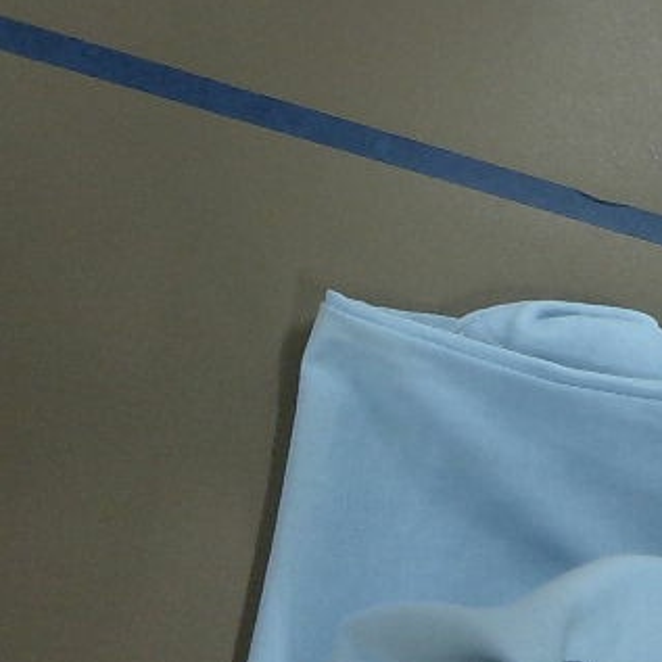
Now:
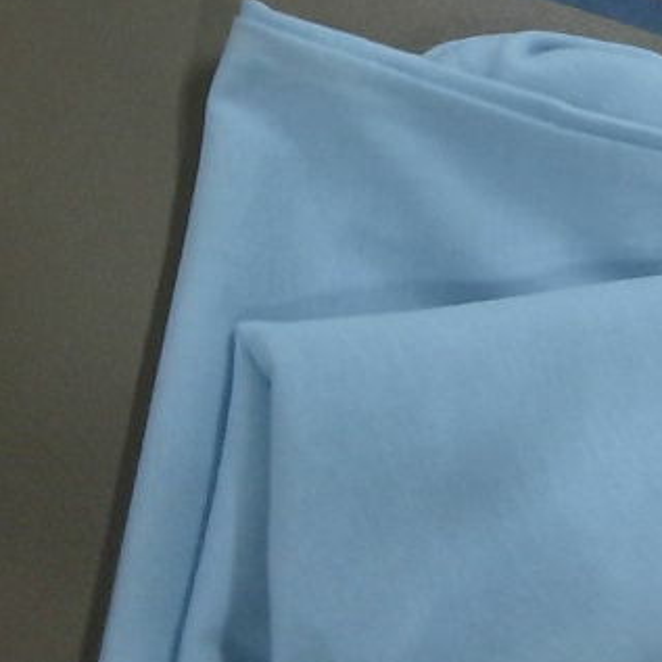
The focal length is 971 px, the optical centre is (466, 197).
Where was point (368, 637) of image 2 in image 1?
out of view
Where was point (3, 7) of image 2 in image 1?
[228, 248]
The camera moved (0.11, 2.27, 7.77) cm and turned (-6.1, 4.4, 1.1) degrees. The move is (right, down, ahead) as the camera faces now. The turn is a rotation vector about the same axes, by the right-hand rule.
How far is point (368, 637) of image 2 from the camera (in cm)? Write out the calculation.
Same point in image 1: out of view, so can't triangulate
Estimated depth ≈ 16.5 cm
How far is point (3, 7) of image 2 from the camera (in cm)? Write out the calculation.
Same point in image 1: (228, 248)
Lens distortion: small
Without the rotation = (228, 248) rotated by (6.1, -4.4, -1.1) degrees = (147, 150)
Parallax in x = 147 - 3 = 144 px
Pixels from centre = 147 - 466 = -319 px
Depth = (focal length · move right - pixels from centre · move ahead) / parallax = (971 · 0.11 - (-319) · 7.77) / 144 = (106.81 - (-2478.63)) / 144 = 2585.44 / 144 = 18.0 cm
